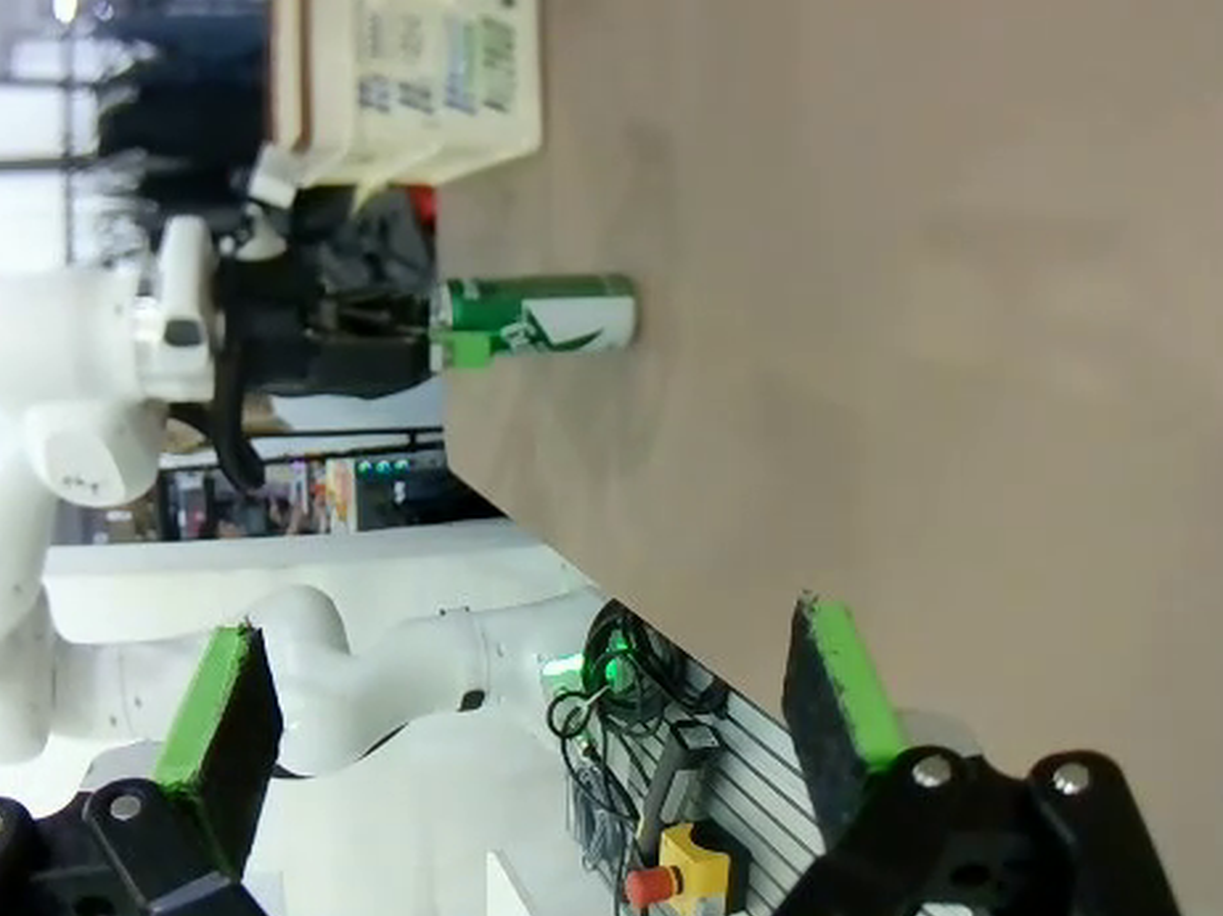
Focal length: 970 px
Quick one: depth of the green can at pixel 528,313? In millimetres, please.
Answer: 625
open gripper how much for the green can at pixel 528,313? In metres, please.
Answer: 0.049
